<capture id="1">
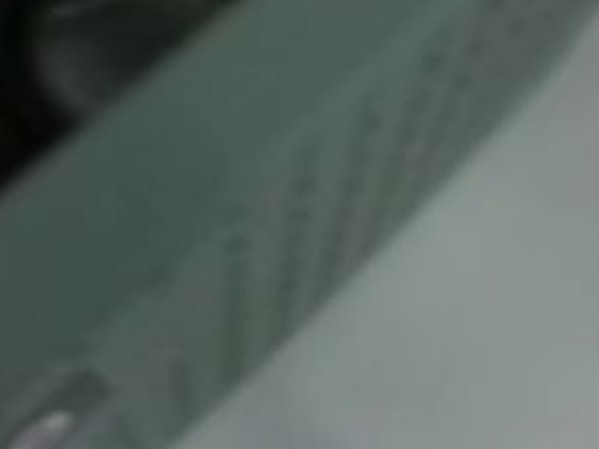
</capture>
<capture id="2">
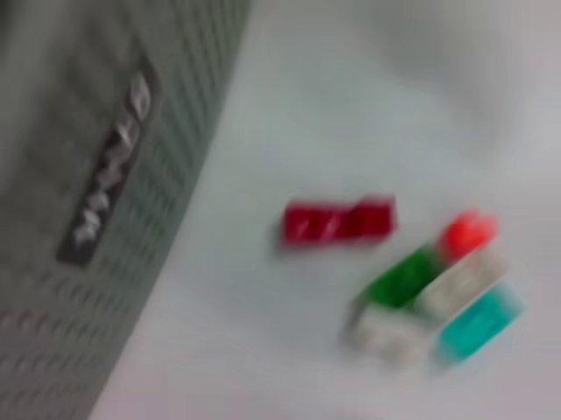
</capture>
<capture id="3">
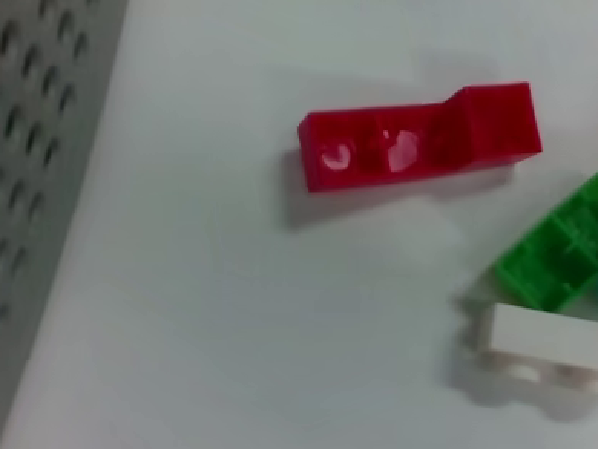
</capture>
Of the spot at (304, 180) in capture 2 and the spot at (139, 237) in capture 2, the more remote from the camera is the spot at (304, 180) in capture 2.
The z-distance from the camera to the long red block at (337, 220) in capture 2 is 249 mm.
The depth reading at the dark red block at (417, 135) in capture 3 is 201 mm.
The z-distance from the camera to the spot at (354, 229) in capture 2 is 248 mm.
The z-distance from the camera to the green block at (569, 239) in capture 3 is 194 mm.
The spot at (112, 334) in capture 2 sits 211 mm from the camera.
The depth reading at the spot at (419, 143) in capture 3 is 201 mm.
